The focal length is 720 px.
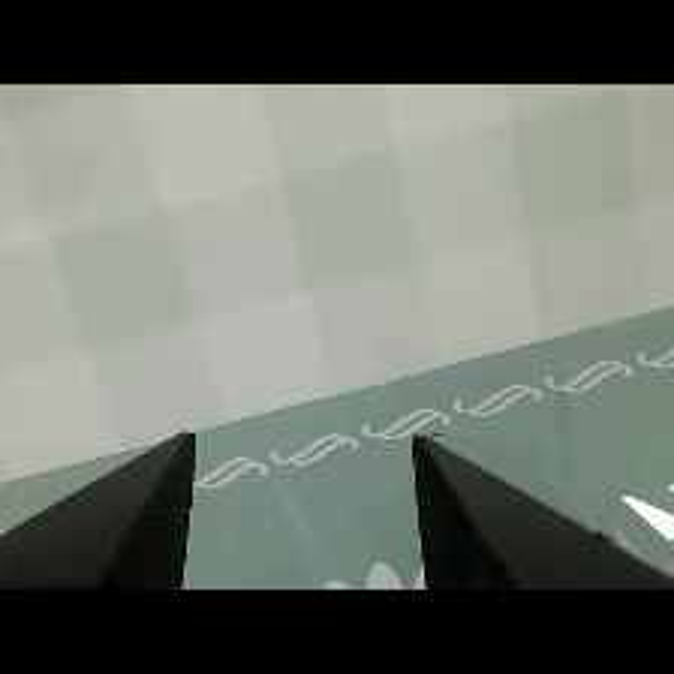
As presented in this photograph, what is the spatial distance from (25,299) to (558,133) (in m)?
0.188

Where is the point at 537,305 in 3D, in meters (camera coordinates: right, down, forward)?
(0.080, -0.015, 0.259)

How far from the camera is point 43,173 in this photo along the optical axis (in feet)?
0.767

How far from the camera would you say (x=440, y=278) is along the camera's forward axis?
0.253 meters

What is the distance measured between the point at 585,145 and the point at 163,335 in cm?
15.8

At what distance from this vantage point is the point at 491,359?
26.3 cm

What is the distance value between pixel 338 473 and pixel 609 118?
156 millimetres

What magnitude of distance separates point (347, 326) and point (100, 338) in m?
0.086

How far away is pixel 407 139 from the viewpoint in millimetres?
240

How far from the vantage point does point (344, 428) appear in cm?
26.5

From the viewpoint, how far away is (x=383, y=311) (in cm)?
25.5

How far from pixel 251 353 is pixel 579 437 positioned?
12.8 cm

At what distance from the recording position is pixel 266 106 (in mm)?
234

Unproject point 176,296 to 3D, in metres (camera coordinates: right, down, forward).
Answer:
(-0.047, -0.018, 0.247)

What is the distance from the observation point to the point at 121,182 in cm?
23.6

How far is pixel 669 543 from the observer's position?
28.9 centimetres

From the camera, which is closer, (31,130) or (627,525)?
(31,130)

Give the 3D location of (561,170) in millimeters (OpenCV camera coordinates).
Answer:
(84, -61, 247)
